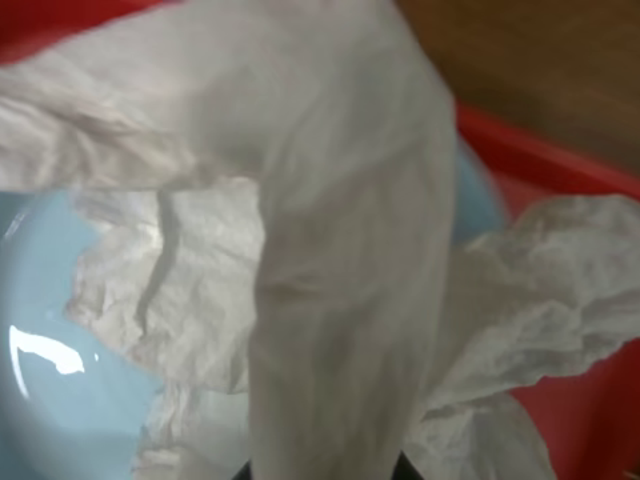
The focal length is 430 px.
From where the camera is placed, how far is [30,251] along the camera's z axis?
0.431 feet

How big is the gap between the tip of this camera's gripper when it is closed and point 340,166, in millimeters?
61

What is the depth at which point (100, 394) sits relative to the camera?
0.15 metres

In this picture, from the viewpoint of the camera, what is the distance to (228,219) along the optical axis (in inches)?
5.33

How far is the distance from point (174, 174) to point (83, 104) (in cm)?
3.0

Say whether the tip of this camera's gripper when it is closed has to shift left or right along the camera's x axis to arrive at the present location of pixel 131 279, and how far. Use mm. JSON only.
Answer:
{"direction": "left", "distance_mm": 60}

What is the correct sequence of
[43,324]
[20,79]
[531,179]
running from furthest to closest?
1. [531,179]
2. [43,324]
3. [20,79]

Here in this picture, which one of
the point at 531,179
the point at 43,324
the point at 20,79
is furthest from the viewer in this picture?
the point at 531,179

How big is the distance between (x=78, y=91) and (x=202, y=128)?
3.4cm

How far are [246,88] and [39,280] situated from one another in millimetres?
86

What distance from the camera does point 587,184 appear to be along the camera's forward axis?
15.6 centimetres

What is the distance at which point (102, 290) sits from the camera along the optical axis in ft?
0.43

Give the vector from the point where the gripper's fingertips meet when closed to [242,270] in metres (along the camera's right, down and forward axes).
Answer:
(-0.027, -0.025, 0.042)

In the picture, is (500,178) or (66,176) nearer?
(66,176)

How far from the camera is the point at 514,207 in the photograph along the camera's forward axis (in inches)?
6.37

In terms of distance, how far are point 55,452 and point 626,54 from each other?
0.25m

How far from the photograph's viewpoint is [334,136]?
0.12m

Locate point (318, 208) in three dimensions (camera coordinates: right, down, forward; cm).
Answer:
(0.0, -0.8, 11.8)

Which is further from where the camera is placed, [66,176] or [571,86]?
[571,86]

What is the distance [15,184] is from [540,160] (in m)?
0.16

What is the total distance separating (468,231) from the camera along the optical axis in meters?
0.14

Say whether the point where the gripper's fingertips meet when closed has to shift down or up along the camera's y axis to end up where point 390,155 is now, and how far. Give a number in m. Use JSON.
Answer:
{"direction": "up", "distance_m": 0.058}

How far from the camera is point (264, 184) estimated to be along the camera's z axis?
0.12m

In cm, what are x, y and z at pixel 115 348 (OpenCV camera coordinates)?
(-6.3, 3.4, 13.5)

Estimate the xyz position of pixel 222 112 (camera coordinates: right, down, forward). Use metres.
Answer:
(-0.028, -0.036, 0.125)
